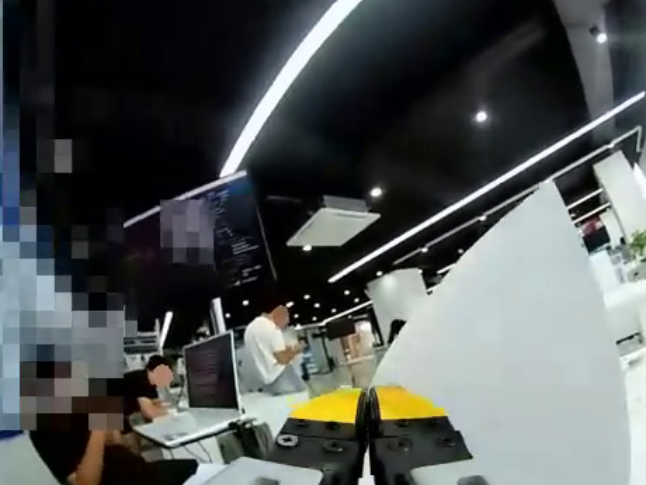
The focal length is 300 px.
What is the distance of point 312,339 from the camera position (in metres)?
5.121

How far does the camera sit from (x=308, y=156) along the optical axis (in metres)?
2.836

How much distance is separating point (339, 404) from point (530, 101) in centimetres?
345.8

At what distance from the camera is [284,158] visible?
278.8 cm

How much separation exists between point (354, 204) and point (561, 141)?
9.675 feet

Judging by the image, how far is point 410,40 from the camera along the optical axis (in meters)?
1.738

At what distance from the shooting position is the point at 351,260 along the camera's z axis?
5205mm

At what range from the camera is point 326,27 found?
1298mm

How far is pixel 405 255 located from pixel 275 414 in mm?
4227

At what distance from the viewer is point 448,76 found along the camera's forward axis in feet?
6.794

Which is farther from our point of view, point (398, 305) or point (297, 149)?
point (398, 305)

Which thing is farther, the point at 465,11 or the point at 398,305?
the point at 398,305

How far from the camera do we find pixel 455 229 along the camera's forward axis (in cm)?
508.6

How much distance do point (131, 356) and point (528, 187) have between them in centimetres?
720.1

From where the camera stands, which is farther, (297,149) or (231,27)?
(297,149)

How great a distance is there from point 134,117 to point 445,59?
8.403 ft

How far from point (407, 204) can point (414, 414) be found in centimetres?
417.7

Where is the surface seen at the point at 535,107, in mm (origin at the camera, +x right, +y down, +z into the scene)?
(2254, -1539, 2376)

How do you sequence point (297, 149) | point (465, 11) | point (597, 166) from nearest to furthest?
point (465, 11), point (297, 149), point (597, 166)

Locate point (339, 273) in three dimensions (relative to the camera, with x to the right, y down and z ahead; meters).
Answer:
(0.287, 0.556, 5.311)

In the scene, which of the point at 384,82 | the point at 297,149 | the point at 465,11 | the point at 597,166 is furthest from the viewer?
the point at 597,166

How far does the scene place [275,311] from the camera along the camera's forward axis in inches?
99.03

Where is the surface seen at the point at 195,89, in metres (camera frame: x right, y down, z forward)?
(-1.005, -1.158, 1.899)
